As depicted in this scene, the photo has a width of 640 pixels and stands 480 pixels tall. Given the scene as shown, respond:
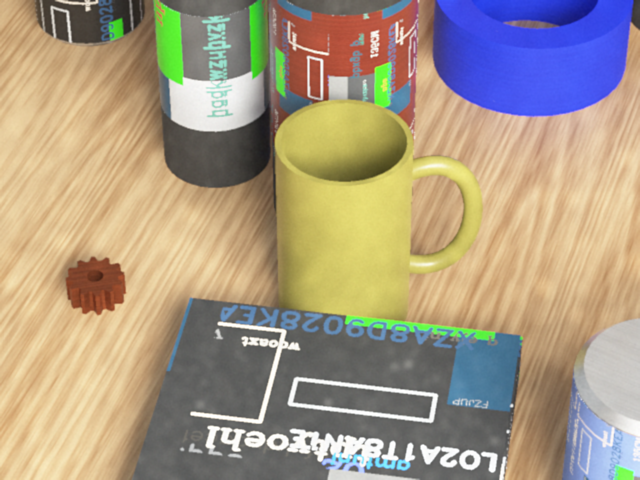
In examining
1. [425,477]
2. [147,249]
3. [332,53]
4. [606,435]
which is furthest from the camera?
[147,249]

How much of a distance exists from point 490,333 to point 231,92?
0.200 metres

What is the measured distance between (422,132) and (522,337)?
20.2 centimetres

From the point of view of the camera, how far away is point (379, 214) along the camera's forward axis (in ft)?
3.338

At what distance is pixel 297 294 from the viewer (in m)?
1.058

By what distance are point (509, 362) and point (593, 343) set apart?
11.3cm

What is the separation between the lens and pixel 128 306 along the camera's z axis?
1.098m

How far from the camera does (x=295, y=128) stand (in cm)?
104.4

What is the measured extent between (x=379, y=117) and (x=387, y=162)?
0.086 ft

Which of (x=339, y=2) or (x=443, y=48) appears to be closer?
(x=339, y=2)

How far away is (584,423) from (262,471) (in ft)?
0.521

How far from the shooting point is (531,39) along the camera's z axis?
1192mm

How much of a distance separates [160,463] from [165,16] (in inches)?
10.03

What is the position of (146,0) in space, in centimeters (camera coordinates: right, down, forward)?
(-10.7, -14.8, 130.6)

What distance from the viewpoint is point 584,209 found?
1.155m

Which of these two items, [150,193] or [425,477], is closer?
[425,477]

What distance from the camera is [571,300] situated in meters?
1.100

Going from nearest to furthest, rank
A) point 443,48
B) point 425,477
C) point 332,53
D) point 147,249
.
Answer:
1. point 425,477
2. point 332,53
3. point 147,249
4. point 443,48

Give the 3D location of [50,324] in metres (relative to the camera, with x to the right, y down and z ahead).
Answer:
(-0.138, 0.043, 1.088)

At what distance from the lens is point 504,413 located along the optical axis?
1001mm

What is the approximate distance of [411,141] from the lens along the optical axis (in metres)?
1.025

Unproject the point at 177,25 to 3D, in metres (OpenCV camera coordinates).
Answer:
(-0.074, -0.112, 1.103)

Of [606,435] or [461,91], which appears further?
[461,91]
